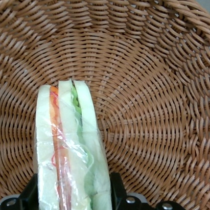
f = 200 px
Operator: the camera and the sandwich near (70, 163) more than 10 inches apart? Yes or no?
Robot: no
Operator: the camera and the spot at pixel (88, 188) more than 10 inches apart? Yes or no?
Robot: no
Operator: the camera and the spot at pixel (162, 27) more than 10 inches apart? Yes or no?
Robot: no
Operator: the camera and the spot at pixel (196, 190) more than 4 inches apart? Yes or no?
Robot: yes
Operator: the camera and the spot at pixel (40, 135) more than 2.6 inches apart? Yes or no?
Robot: yes
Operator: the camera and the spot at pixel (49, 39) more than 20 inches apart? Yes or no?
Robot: no
